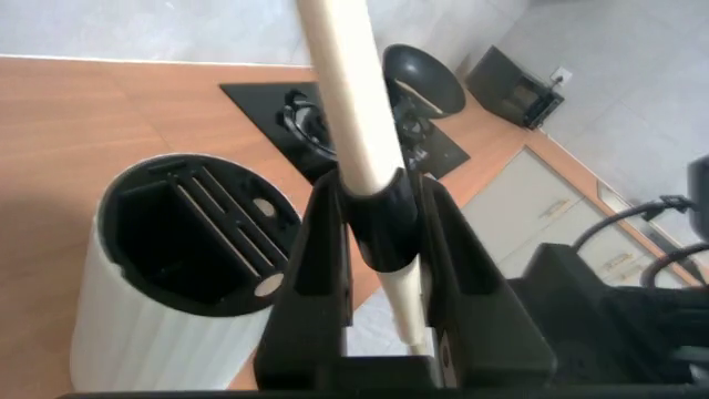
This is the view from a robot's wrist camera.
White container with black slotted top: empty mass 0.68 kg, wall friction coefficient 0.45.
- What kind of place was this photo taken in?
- It was taken in a kitchen with a wood-coloured countertop.
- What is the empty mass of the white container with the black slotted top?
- 0.68 kg
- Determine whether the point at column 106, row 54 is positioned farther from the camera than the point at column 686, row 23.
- Nope.
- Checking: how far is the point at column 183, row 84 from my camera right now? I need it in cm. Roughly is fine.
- 68cm.
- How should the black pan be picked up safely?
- Lift it by its handle and keep it level, after checking that it isn't hot.
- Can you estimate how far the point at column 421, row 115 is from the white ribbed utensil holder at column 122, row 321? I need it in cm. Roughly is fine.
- 85cm.
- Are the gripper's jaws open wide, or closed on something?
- Closed on something
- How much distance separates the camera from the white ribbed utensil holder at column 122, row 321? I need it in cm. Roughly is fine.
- 23cm.
